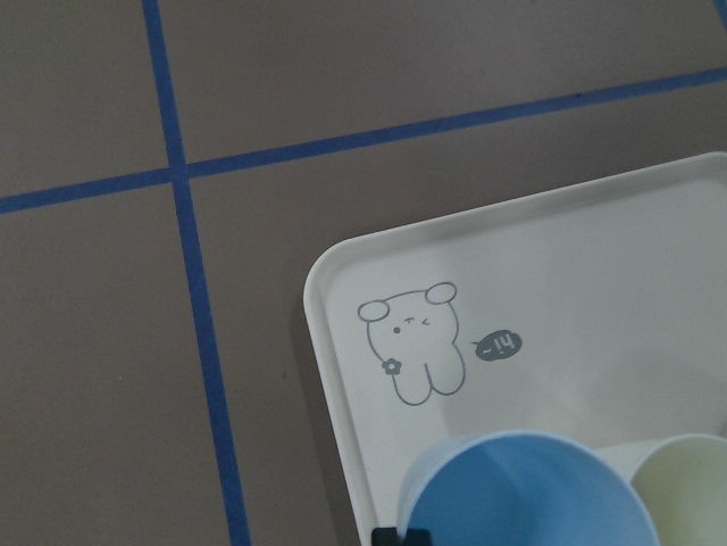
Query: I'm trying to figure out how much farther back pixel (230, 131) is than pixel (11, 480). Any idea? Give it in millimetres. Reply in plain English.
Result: It's 60 mm farther away.
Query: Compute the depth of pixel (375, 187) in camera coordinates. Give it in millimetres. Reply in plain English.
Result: I'd say 328 mm.
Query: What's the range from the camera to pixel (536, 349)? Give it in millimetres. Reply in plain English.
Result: 309 mm or so.
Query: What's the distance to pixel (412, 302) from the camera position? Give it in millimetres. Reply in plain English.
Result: Roughly 309 mm.
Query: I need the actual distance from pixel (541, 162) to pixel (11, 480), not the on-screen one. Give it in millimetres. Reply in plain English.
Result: I'd say 353 mm.
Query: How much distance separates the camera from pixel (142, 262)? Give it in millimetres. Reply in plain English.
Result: Close to 304 mm.
